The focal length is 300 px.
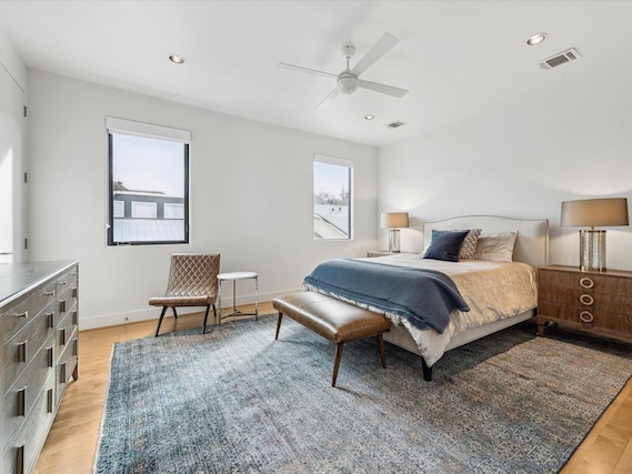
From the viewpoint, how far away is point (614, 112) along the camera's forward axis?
2916mm

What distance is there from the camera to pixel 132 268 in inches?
142

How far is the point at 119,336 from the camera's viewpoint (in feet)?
10.3

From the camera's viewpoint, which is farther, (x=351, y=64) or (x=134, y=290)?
(x=134, y=290)

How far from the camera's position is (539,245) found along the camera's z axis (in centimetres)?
337

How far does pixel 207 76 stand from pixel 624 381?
449cm

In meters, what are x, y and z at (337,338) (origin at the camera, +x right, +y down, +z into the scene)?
(0.15, 0.70, 2.06)

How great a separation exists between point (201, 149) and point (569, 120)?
174 inches

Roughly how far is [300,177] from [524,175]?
311cm

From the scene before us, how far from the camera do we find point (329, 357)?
8.36ft

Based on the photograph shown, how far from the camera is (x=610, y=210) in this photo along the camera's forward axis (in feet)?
8.49

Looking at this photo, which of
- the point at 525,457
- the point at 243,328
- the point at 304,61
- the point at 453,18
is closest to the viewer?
the point at 525,457

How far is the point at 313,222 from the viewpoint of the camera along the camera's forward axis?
4.99 meters

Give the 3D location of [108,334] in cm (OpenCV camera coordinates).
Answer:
(-218, 103, 322)

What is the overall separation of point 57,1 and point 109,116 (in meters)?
1.40

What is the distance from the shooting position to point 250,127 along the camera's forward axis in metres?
4.35

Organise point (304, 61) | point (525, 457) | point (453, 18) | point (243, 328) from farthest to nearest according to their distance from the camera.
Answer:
point (243, 328) > point (304, 61) > point (453, 18) > point (525, 457)

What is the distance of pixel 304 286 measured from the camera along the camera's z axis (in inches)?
137

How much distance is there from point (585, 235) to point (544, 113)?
1.56m

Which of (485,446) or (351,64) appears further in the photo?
(351,64)

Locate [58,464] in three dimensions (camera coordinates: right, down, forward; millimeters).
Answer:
(-1239, 1099, 1480)

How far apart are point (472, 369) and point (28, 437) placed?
2.66 m
